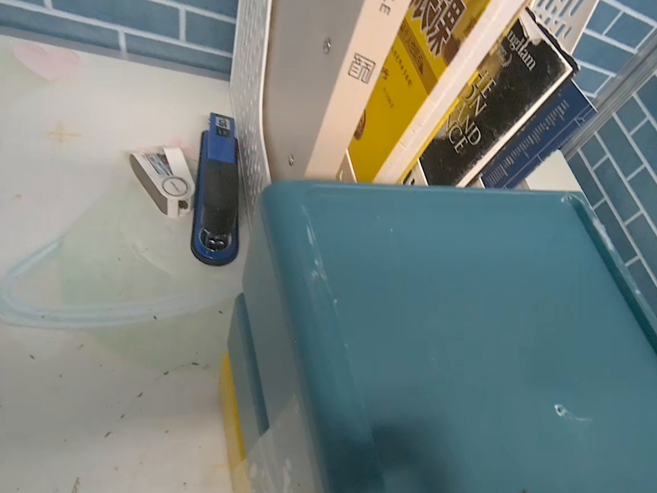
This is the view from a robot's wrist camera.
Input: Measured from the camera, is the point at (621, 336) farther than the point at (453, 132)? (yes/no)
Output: No.
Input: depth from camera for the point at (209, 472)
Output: 11.3 inches.
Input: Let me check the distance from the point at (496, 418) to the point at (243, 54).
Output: 16.6 inches.
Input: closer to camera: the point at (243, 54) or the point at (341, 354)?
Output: The point at (341, 354).
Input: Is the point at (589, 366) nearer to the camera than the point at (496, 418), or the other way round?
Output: The point at (496, 418).
